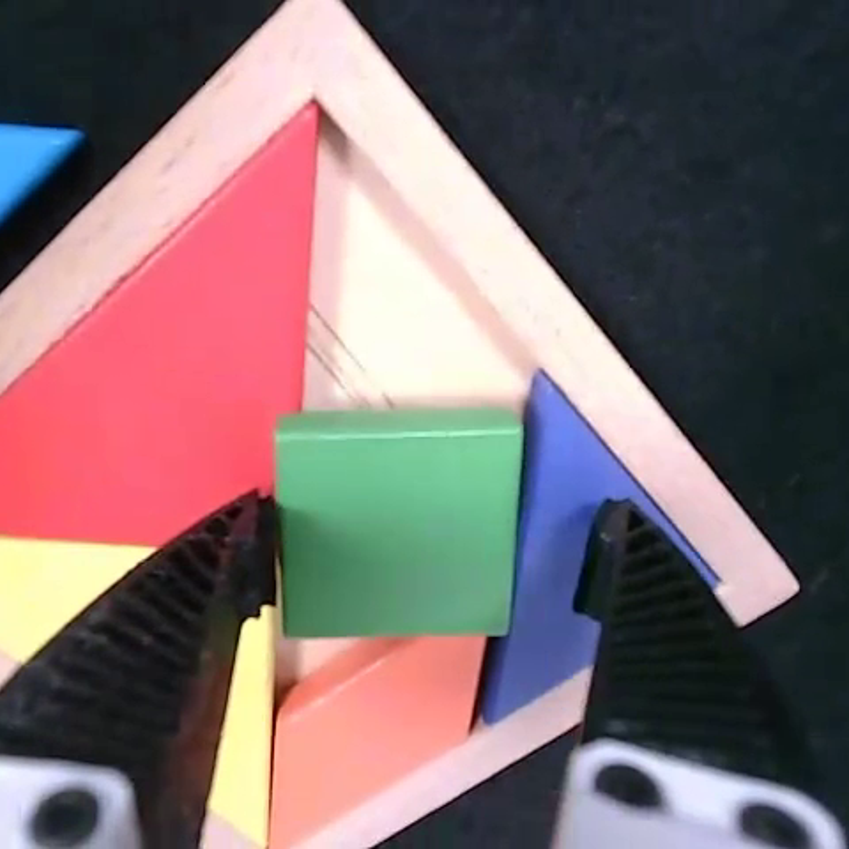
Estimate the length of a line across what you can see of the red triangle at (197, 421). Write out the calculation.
True size: about 3.8 cm
Opposite edges: (94, 311), (261, 489)
Size in pixels = sqrt((261 - 94)^2 + (489 - 311)^2) = 244 px
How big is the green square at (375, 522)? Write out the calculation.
True size: about 3.7 cm
Opposite edges: (282, 522), (515, 522)
Size in pixels = 515 - 282 = 233 px
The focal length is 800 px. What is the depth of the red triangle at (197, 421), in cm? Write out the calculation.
Depth = focal length * true size / size in pixels = 800 * 3.8 / 244 = 12.5 cm
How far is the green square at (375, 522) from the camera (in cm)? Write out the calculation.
Depth = focal length * true size / size in pixels = 800 * 3.7 / 233 = 12.7 cm
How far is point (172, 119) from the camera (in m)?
0.115
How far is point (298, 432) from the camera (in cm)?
12.0
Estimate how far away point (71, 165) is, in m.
0.117
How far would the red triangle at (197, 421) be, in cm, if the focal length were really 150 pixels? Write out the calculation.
Depth = focal length * true size / size in pixels = 150 * 3.8 / 244 = 2.3 cm
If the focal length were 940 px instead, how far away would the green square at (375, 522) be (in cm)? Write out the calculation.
Depth = focal length * true size / size in pixels = 940 * 3.7 / 233 = 14.9 cm
